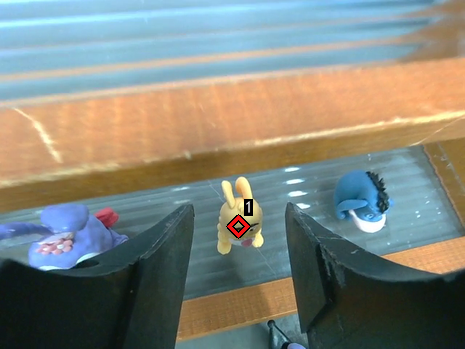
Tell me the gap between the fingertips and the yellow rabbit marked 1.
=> 0.008 metres
